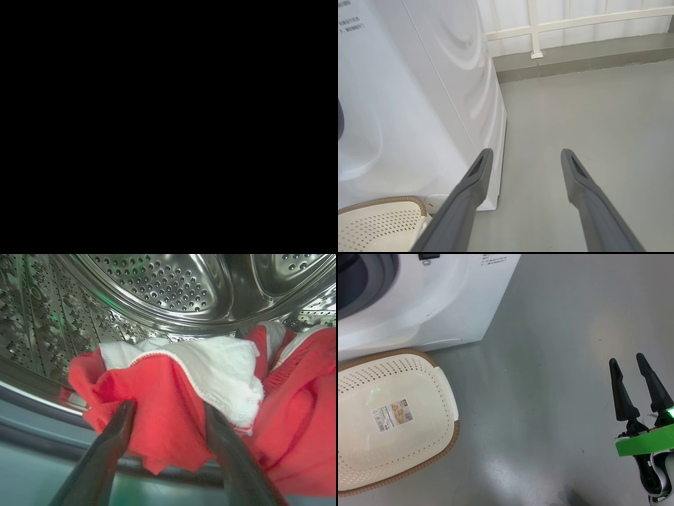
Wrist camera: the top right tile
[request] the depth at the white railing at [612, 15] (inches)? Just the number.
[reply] 31.9
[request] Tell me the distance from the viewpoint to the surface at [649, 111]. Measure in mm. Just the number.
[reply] 560
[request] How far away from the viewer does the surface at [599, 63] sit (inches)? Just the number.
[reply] 32.5
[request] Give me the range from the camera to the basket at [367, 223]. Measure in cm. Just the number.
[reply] 43.4
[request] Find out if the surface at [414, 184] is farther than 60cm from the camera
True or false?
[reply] false
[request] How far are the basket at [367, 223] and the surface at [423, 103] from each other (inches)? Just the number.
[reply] 16.5
